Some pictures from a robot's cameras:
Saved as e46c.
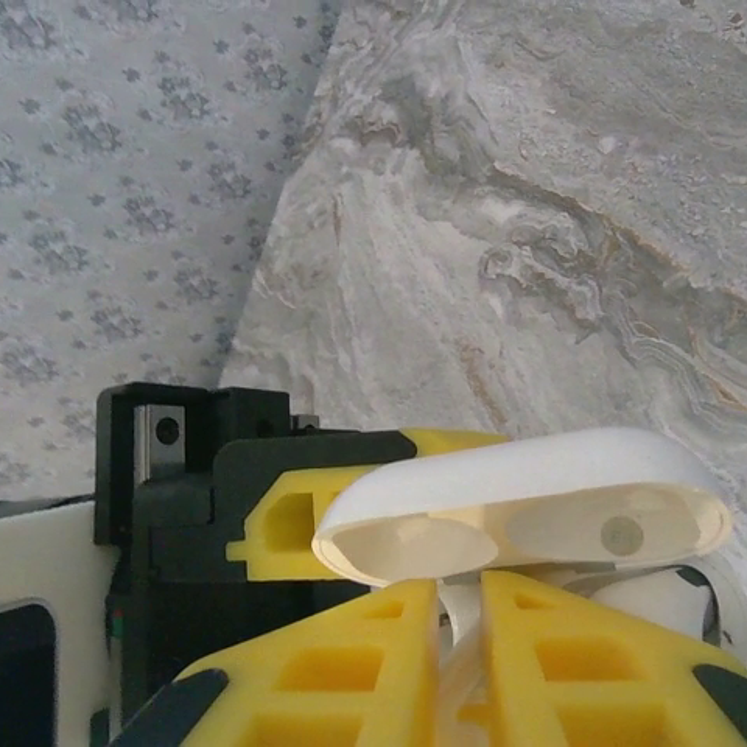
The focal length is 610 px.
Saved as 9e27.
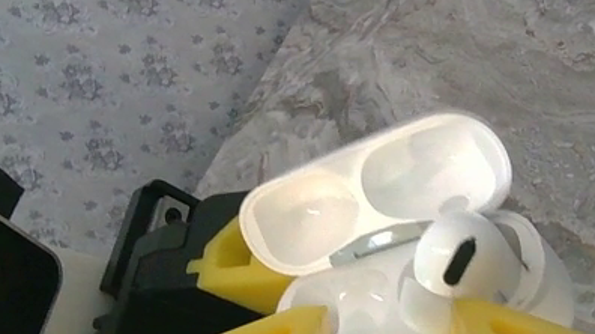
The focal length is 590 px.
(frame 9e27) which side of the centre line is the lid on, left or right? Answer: right
